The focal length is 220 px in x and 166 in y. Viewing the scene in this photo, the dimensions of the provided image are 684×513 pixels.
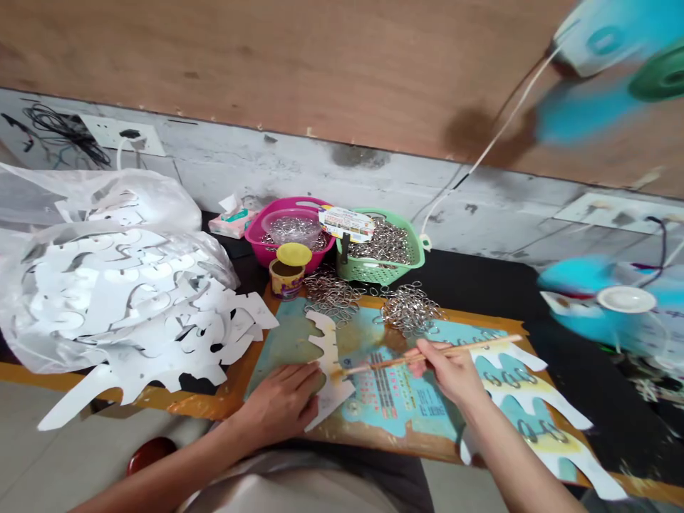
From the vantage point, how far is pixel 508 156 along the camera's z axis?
0.49 m

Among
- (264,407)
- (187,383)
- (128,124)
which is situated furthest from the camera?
(128,124)

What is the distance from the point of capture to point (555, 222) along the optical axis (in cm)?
62.9

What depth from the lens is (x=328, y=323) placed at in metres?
0.44

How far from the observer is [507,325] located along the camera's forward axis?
55.8 cm

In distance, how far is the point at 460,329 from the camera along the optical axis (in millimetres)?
514

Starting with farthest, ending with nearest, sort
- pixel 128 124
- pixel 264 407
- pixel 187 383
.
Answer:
pixel 128 124 → pixel 187 383 → pixel 264 407

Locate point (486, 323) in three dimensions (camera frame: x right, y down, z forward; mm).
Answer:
(324, 202, 544)

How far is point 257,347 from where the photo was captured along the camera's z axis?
379mm

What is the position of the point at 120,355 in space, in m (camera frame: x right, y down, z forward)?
(-0.322, 0.191, 0.285)

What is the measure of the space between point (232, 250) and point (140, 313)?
310 millimetres

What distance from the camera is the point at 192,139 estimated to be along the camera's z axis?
49.1 cm

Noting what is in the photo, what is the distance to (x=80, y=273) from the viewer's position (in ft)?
0.84

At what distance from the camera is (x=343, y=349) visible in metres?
0.41

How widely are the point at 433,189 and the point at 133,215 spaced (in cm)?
66.9

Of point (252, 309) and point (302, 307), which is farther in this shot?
point (302, 307)

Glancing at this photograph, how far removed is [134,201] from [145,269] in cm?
27.1

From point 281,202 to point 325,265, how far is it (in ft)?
0.84

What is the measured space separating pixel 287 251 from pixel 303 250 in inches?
1.15

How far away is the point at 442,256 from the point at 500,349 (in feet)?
2.90

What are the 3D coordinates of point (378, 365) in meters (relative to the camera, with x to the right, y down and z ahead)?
(0.053, 0.216, 0.339)

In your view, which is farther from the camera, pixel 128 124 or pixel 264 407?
pixel 128 124

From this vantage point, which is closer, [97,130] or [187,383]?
[187,383]
